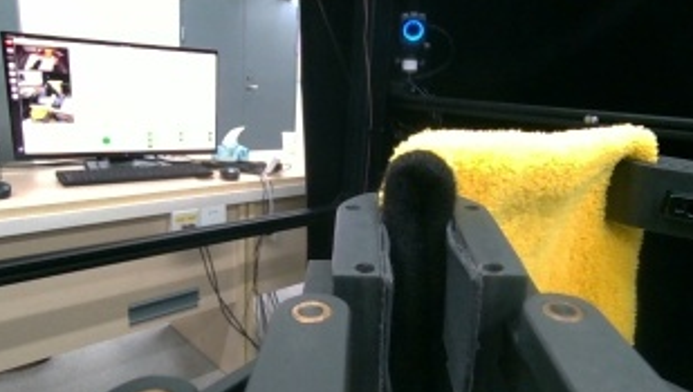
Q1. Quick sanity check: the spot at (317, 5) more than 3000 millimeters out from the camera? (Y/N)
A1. N

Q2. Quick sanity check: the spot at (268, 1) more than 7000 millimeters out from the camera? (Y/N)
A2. N

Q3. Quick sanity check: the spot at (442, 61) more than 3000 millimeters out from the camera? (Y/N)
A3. N

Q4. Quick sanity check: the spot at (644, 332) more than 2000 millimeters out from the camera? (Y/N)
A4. N

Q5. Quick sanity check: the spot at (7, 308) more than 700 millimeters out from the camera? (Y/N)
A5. Y

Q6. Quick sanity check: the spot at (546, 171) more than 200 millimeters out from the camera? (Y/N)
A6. N

